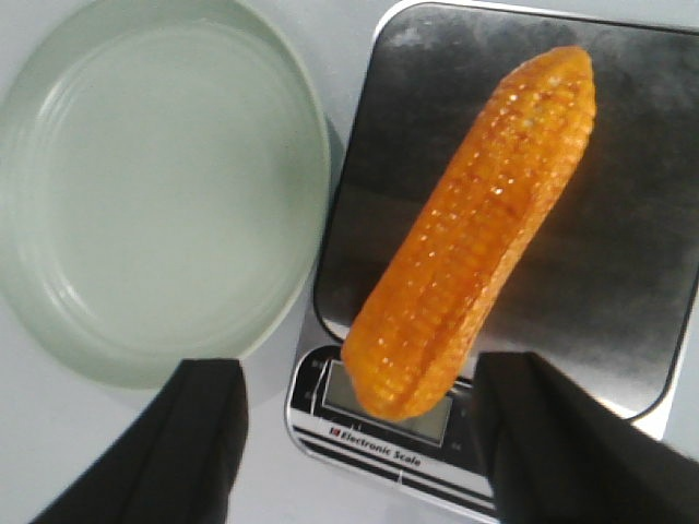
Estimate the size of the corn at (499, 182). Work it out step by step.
Real span: about 13.7 cm
Opposite edges: (369, 411), (577, 47)
Span in pixels = sqrt((577 - 369)^2 + (411 - 47)^2) = 419 px
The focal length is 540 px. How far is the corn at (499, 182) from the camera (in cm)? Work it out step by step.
Depth = focal length * real span / span in pixels = 540 * 13.7 / 419 = 17.7 cm
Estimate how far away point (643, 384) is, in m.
0.193
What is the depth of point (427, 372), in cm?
17.4
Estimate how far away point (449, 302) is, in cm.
17.2
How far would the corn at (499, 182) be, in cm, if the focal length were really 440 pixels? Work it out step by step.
Depth = focal length * real span / span in pixels = 440 * 13.7 / 419 = 14.4 cm
